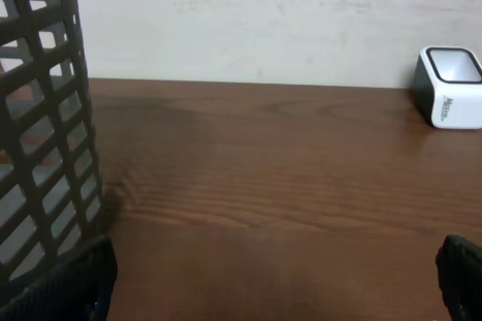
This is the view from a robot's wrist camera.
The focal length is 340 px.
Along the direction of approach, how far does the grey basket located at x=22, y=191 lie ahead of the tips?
8.1 cm

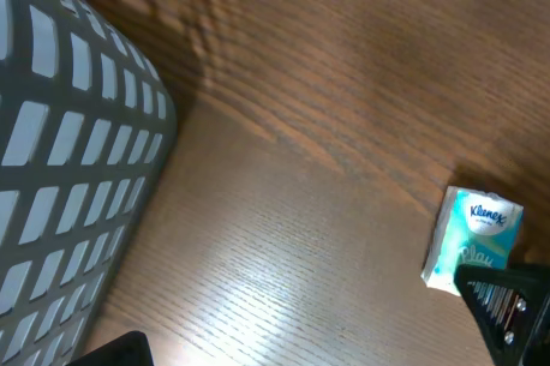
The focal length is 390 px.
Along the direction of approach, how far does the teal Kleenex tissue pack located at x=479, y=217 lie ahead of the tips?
17.4 cm

